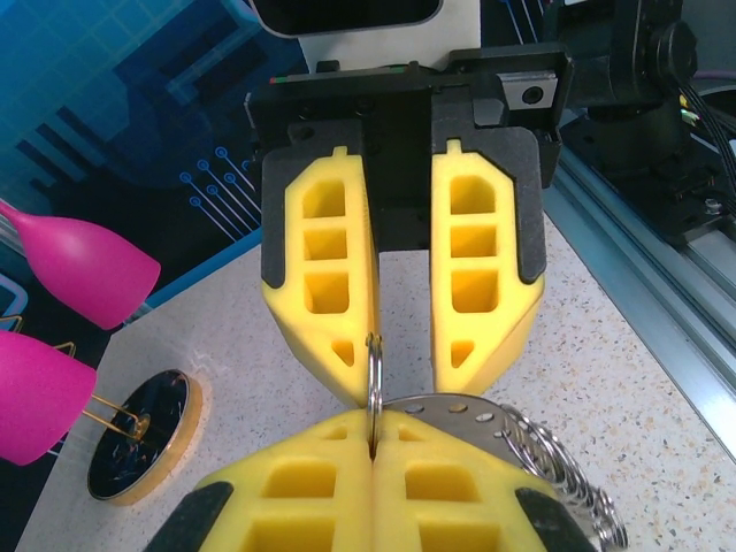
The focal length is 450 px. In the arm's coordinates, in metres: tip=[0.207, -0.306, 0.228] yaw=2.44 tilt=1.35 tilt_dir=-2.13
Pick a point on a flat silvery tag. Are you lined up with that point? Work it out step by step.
Flat silvery tag: pixel (460, 409)
Where the gripper would land if it went straight down: below the picture
Offset right in the picture ≈ 0.018 m
Offset up in the picture ≈ 0.003 m
Picture right, in the arm's axes = (cos(yaw), sin(yaw)) = (cos(2.44), sin(2.44)) = (-0.764, 0.645)
Picture up, in the arm's axes = (-sin(yaw), cos(yaw)) = (-0.645, -0.764)
Move = offset right × picture right + offset up × picture up = 0.018 × (-0.764, 0.645) + 0.003 × (-0.645, -0.764) = (-0.016, 0.009) m
New position = tip + move = (0.207, -0.306) + (-0.016, 0.009) = (0.191, -0.297) m
Distance to move = √((-0.016)² + 0.009²) = 0.018 m
Lined up (within 0.02 m)? 0.018 < 0.02, so yes
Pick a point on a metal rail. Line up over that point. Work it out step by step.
Metal rail: pixel (661, 270)
Where the gripper would land if it went straight down: below the picture
Offset right in the picture ≈ 0.106 m
Offset up in the picture ≈ 0.198 m
Picture right, in the arm's axes = (cos(yaw), sin(yaw)) = (cos(2.44), sin(2.44)) = (-0.764, 0.645)
Picture up, in the arm's axes = (-sin(yaw), cos(yaw)) = (-0.645, -0.764)
Move = offset right × picture right + offset up × picture up = 0.106 × (-0.764, 0.645) + 0.198 × (-0.645, -0.764) = (-0.209, -0.083) m
New position = tip + move = (0.207, -0.306) + (-0.209, -0.083) = (-0.002, -0.389) m
Distance to move = √((-0.209)² + (-0.083)²) = 0.225 m
Lined up to begin with (within 0.02 m)? 0.225 ≥ 0.02, so no
